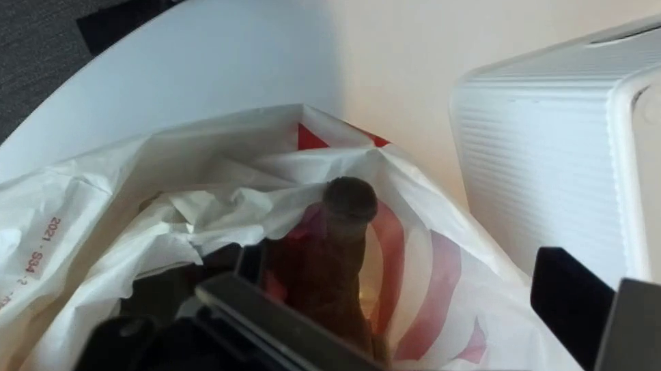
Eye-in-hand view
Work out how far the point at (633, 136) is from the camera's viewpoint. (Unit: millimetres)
Approx. 261 millimetres
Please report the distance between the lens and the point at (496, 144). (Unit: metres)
Approx. 0.362 metres
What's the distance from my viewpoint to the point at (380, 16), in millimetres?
Approx. 385 millimetres
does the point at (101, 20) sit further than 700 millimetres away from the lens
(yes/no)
Yes
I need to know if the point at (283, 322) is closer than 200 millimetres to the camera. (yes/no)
Yes
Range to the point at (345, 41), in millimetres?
Approx. 383 millimetres
